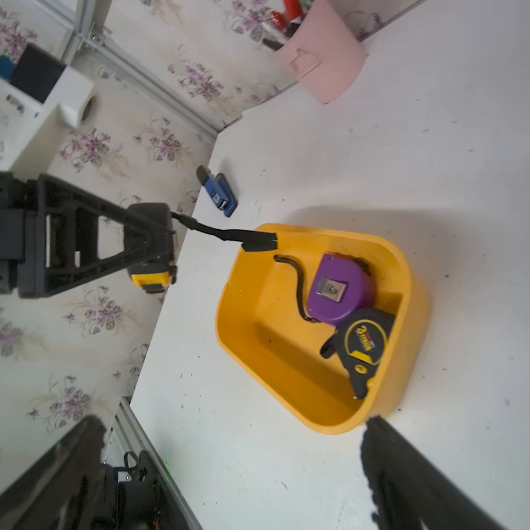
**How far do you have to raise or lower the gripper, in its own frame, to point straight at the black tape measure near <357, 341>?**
down by 0.09 m

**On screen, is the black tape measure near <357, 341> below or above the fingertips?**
above

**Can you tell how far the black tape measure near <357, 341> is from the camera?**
approximately 0.27 m

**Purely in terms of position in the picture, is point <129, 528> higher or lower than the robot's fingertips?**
lower

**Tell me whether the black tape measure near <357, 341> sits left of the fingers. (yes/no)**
no

